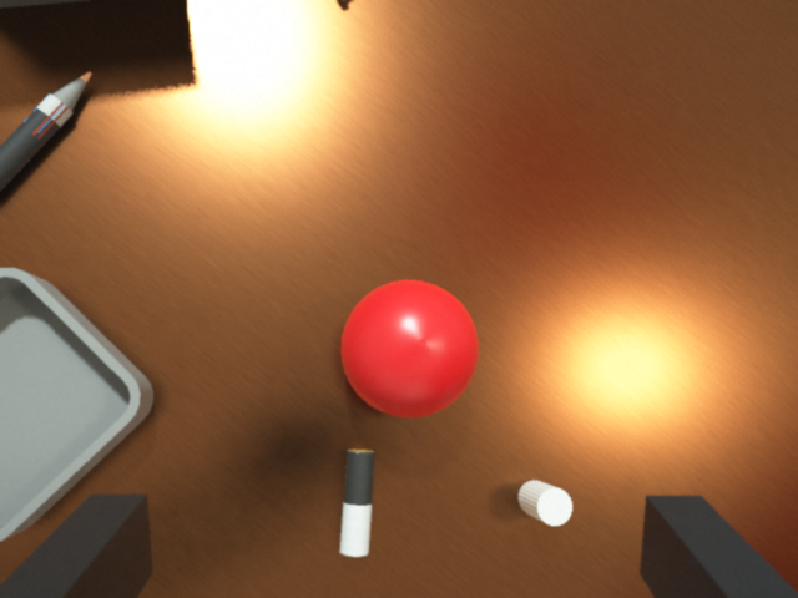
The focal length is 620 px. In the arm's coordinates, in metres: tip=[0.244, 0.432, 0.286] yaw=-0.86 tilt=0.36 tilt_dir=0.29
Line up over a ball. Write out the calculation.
Ball: pixel (409, 349)
Where the gripper would land: (336, 443)
Offset right in the image ~ 0.027 m
Offset up in the image ~ 0.045 m
Image right, in the arm's axes = (cos(yaw), sin(yaw)) = (cos(-0.86), sin(-0.86)) = (0.652, -0.758)
Image up, in the arm's axes = (-sin(yaw), cos(yaw)) = (0.758, 0.652)
Move = offset right * image right + offset up * image up = 0.027 * (0.652, -0.758) + 0.045 * (0.758, 0.652) = (0.052, 0.009) m
Target = tip + move = (0.244, 0.432) + (0.052, 0.009) = (0.296, 0.441) m
Length of the move = sqrt(0.052**2 + 0.009**2) = 0.053 m
Already lined up (within 0.02 m)? 0.053 >= 0.02, so no
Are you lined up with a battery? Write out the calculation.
Battery: pixel (357, 502)
Where the gripper would land: (336, 443)
Offset right in the image ~ 0.009 m
Offset up in the image ~ -0.028 m
Image right, in the arm's axes = (cos(yaw), sin(yaw)) = (cos(-0.86), sin(-0.86)) = (0.652, -0.758)
Image up, in the arm's axes = (-sin(yaw), cos(yaw)) = (0.758, 0.652)
Move = offset right * image right + offset up * image up = 0.009 * (0.652, -0.758) + (-0.028) * (0.758, 0.652) = (-0.015, -0.025) m
Target = tip + move = (0.244, 0.432) + (-0.015, -0.025) = (0.229, 0.407) m
Length of the move = sqrt((-0.015)**2 + (-0.025)**2) = 0.029 m
Lined up (within 0.02 m)? 0.029 >= 0.02, so no
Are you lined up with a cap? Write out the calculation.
Cap: pixel (545, 502)
Where the gripper would land: (336, 443)
Offset right in the image ~ 0.102 m
Offset up in the image ~ -0.027 m
Image right, in the arm's axes = (cos(yaw), sin(yaw)) = (cos(-0.86), sin(-0.86)) = (0.652, -0.758)
Image up, in the arm's axes = (-sin(yaw), cos(yaw)) = (0.758, 0.652)
Move = offset right * image right + offset up * image up = 0.102 * (0.652, -0.758) + (-0.027) * (0.758, 0.652) = (0.046, -0.095) m
Target = tip + move = (0.244, 0.432) + (0.046, -0.095) = (0.290, 0.337) m
Length of the move = sqrt(0.046**2 + (-0.095)**2) = 0.106 m
Lined up (within 0.02 m)? 0.106 >= 0.02, so no
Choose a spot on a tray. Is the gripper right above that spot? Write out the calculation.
Tray: pixel (56, 398)
Where the gripper would land: (336, 443)
Offset right in the image ~ -0.137 m
Offset up in the image ~ 0.024 m
Image right, in the arm's axes = (cos(yaw), sin(yaw)) = (cos(-0.86), sin(-0.86)) = (0.652, -0.758)
Image up, in the arm's axes = (-sin(yaw), cos(yaw)) = (0.758, 0.652)
Move = offset right * image right + offset up * image up = -0.137 * (0.652, -0.758) + 0.024 * (0.758, 0.652) = (-0.071, 0.119) m
Target = tip + move = (0.244, 0.432) + (-0.071, 0.119) = (0.173, 0.551) m
Length of the move = sqrt((-0.071)**2 + 0.119**2) = 0.139 m
Lined up (within 0.02 m)? 0.139 >= 0.02, so no
